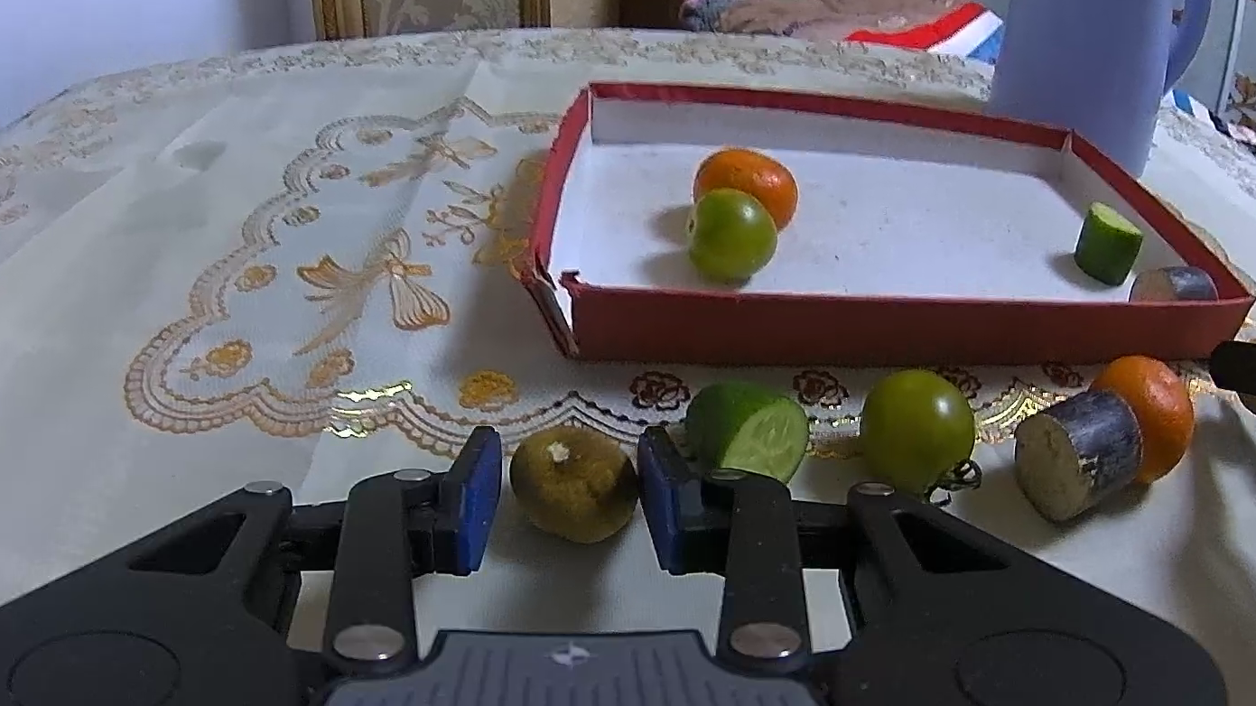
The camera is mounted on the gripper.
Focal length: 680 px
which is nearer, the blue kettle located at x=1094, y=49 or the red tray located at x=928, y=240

Going with the red tray.

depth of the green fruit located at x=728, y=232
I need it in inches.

9.4 inches from the camera.

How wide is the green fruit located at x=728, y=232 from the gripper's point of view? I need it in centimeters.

It measures about 3.4 centimeters.

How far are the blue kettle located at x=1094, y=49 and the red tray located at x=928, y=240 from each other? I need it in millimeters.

About 263 millimeters apart.

